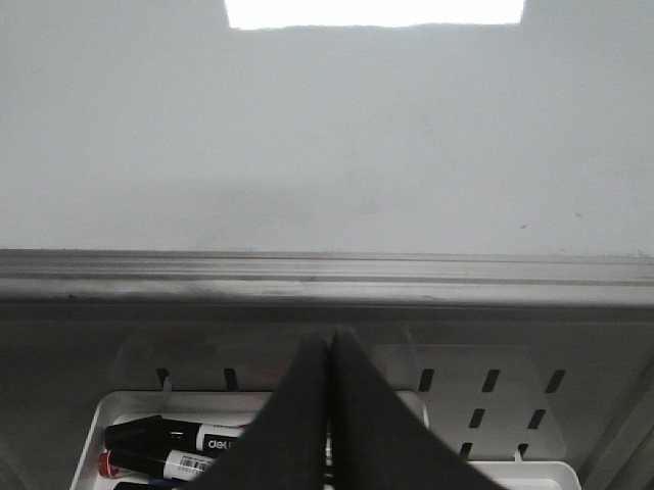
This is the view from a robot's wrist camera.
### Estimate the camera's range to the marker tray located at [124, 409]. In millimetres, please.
322

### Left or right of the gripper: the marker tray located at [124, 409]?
left

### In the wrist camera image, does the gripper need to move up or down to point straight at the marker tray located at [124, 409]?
down

